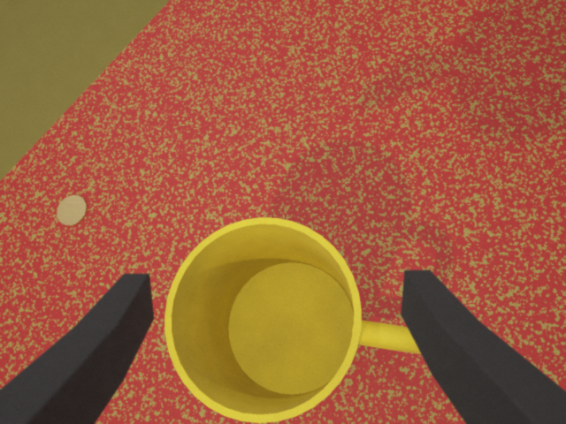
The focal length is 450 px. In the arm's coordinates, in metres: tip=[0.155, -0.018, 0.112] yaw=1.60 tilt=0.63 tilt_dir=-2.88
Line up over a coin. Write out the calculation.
Coin: pixel (72, 210)
Spot straight below the gripper: (324, 328)
Error right in the picture ≈ -0.183 m
Error up in the picture ≈ 0.088 m
Picture right, in the arm's axes = (cos(yaw), sin(yaw)) = (cos(1.60), sin(1.60)) = (-0.029, 1.000)
Picture up, in the arm's axes = (-sin(yaw), cos(yaw)) = (-1.000, -0.029)
Move = error right × picture right + error up × picture up = -0.183 × (-0.029, 1.000) + 0.088 × (-1.000, -0.029) = (-0.083, -0.186) m
New position = tip + move = (0.155, -0.018) + (-0.083, -0.186) = (0.072, -0.204) m
Distance to move = √((-0.083)² + (-0.186)²) = 0.204 m
Lined up already (within 0.02 m)? 0.204 ≥ 0.02, so no
